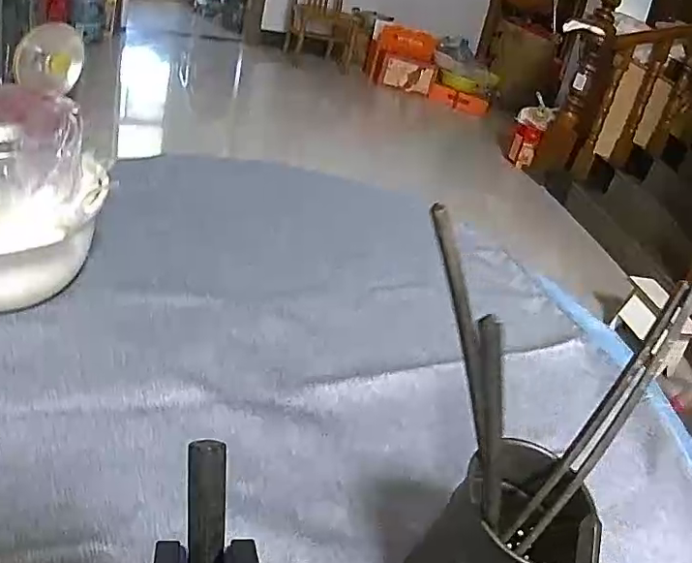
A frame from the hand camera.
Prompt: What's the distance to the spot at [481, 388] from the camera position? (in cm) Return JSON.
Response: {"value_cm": 19.4}

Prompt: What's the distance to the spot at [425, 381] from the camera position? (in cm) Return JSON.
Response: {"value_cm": 48.1}

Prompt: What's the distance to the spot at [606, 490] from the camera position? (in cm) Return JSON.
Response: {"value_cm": 44.4}

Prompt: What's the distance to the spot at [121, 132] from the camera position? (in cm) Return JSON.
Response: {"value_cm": 237.4}

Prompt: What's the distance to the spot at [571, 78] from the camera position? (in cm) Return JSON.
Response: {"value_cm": 305.4}

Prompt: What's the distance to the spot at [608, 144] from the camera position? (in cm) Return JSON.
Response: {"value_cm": 307.5}

